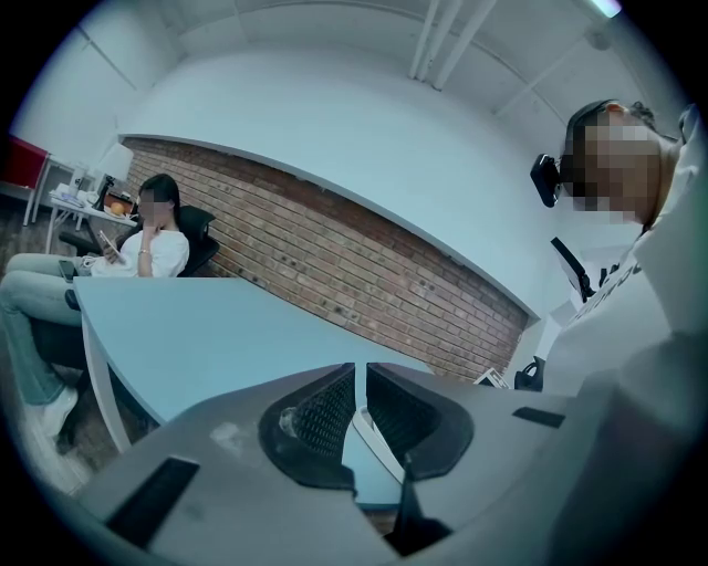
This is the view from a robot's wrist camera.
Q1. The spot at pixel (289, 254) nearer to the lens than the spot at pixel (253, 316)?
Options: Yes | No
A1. No

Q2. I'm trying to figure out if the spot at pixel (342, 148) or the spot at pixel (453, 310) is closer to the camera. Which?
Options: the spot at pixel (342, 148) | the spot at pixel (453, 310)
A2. the spot at pixel (342, 148)

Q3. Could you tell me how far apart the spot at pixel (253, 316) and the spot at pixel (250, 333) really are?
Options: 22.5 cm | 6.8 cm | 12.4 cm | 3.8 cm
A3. 12.4 cm

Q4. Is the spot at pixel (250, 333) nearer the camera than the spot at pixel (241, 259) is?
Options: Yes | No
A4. Yes

